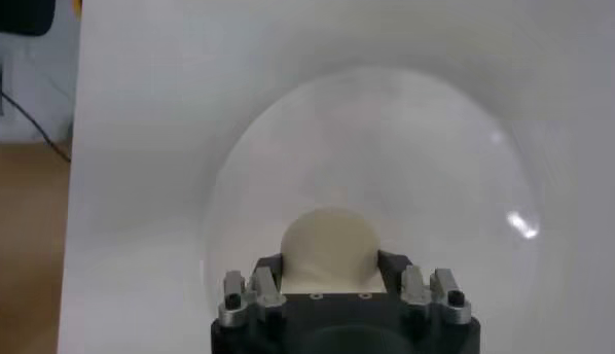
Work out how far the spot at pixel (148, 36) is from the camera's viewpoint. 284 millimetres
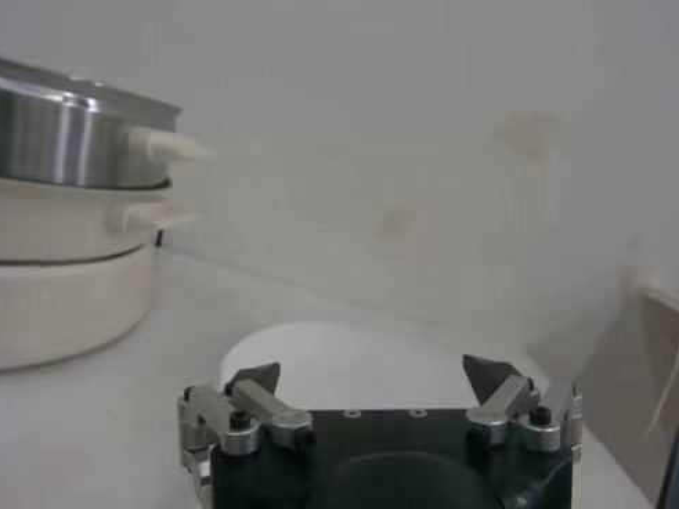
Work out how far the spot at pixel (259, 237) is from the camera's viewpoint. 731 millimetres
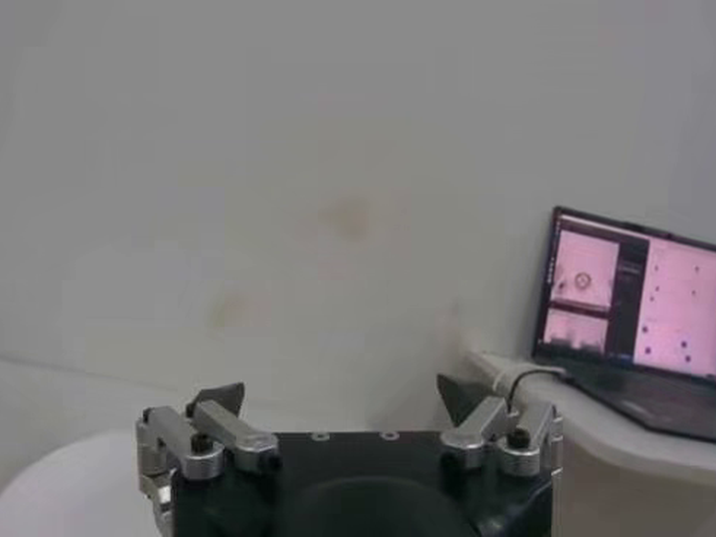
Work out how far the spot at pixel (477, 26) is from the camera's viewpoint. 765 millimetres
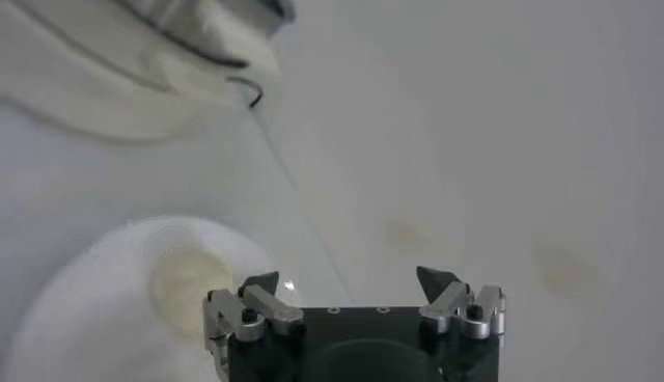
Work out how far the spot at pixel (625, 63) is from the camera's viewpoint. 453 millimetres
